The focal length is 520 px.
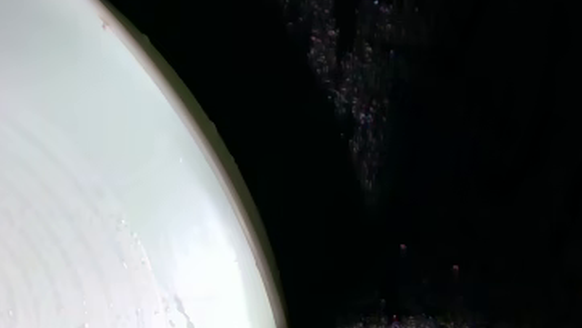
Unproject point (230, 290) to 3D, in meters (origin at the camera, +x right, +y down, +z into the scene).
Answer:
(-0.012, 0.025, 0.102)

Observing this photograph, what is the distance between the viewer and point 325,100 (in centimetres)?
9.1

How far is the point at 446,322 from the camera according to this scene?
9.6cm

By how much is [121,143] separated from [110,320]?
42mm

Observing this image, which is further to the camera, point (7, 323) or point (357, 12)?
point (7, 323)

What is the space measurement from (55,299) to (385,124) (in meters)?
0.08

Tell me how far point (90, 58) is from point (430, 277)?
7.4 cm

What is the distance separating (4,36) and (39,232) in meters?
0.04

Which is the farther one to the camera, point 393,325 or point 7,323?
point 7,323

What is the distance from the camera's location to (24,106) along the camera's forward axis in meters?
0.10

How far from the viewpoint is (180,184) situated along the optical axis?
0.10 m

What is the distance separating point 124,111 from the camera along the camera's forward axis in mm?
98

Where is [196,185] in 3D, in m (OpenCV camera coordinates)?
(-0.018, 0.004, 0.098)

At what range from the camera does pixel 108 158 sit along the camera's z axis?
0.336ft

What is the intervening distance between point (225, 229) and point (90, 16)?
46 mm

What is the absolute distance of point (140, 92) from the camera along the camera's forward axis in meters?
0.10

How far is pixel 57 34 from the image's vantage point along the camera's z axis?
0.10 meters

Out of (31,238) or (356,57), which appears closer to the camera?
(356,57)

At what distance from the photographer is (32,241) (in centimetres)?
11.4

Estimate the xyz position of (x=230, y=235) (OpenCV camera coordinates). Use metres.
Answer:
(-0.011, 0.014, 0.098)
